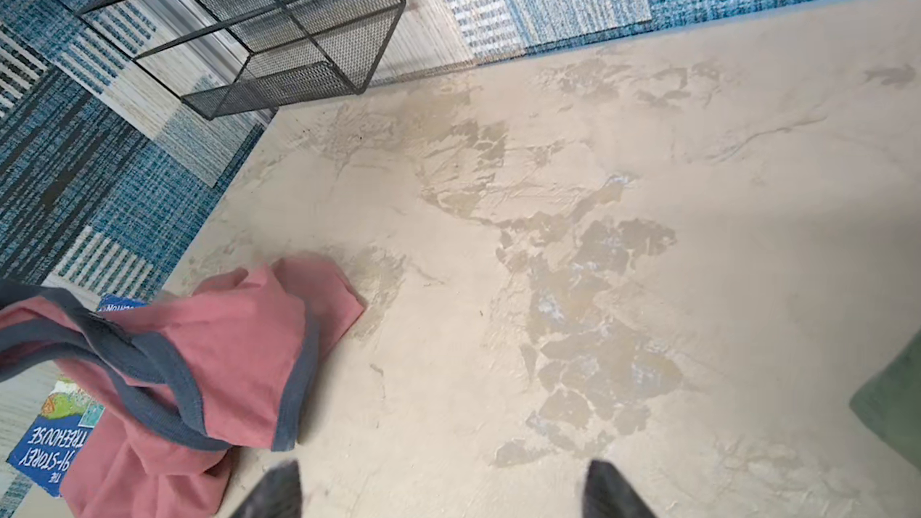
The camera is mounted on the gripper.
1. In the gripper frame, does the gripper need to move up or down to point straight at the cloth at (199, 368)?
Down.
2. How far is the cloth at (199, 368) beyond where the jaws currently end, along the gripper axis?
21.3 centimetres.
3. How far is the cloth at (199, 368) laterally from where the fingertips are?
17.3 centimetres to the left.
